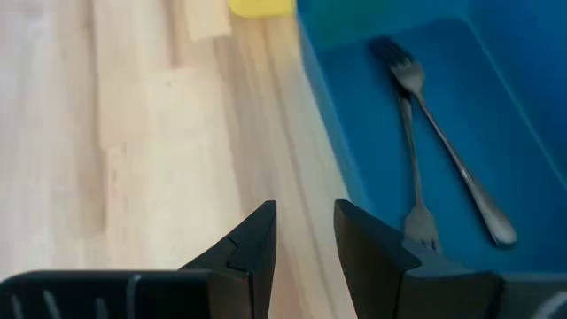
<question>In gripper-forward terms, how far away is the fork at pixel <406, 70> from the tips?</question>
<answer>16.7 centimetres.</answer>
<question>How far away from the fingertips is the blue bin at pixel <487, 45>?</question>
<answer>26.7 centimetres.</answer>
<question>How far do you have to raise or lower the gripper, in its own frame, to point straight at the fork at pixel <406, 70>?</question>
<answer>Up 4.3 centimetres.</answer>
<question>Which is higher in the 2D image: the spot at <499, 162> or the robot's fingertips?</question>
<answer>The spot at <499, 162>.</answer>
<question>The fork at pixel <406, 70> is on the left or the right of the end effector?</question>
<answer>Right.</answer>
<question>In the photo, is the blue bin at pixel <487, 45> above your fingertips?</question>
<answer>Yes.</answer>
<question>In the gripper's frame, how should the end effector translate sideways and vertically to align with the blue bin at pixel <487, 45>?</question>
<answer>Right 17.9 centimetres, up 6.4 centimetres.</answer>
